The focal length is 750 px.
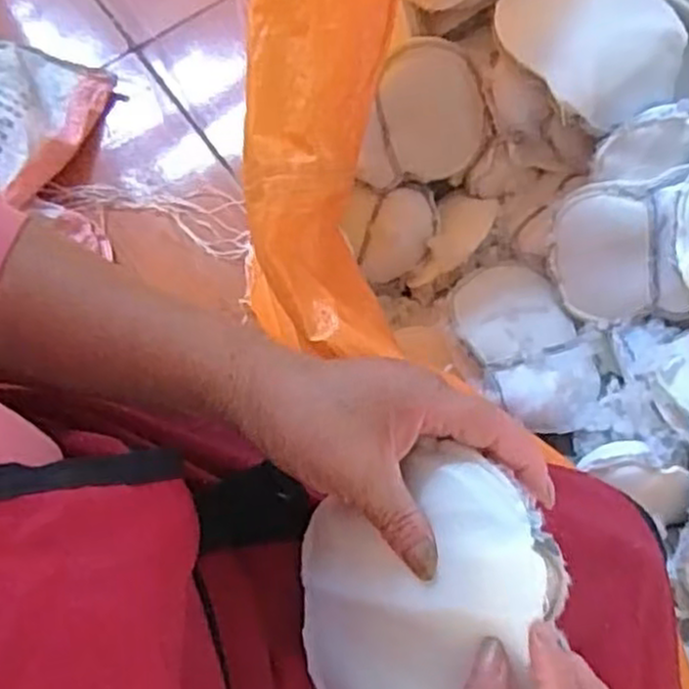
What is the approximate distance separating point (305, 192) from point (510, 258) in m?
0.287

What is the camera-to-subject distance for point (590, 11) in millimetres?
681

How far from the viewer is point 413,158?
2.707ft

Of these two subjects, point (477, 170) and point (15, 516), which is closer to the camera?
point (15, 516)

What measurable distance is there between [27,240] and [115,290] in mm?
48

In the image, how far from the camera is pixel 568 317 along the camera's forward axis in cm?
74.4

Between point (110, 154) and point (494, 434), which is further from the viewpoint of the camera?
point (110, 154)

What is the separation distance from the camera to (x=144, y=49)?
107.3 centimetres

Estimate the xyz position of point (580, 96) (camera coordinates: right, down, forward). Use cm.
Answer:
(21.7, -22.8, 67.8)

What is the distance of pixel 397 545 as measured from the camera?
34.3 cm

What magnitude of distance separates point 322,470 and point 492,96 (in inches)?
21.23

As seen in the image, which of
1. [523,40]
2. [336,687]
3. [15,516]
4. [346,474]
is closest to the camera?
[15,516]

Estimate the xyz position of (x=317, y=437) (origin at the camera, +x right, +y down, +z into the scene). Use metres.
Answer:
(-0.011, 0.041, 0.334)

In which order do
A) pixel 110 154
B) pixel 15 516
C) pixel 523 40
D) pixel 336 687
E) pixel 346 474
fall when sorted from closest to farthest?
1. pixel 15 516
2. pixel 346 474
3. pixel 336 687
4. pixel 523 40
5. pixel 110 154

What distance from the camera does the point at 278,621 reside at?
1.387ft

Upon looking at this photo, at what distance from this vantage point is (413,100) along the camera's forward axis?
2.603 feet

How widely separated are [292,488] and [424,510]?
0.101 meters

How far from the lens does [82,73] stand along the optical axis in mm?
1029

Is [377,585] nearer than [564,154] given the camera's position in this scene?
Yes

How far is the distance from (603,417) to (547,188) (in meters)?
0.266

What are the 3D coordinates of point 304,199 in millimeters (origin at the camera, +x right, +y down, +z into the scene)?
(-30, -114, 608)

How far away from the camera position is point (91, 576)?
238mm

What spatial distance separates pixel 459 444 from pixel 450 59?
0.537 metres
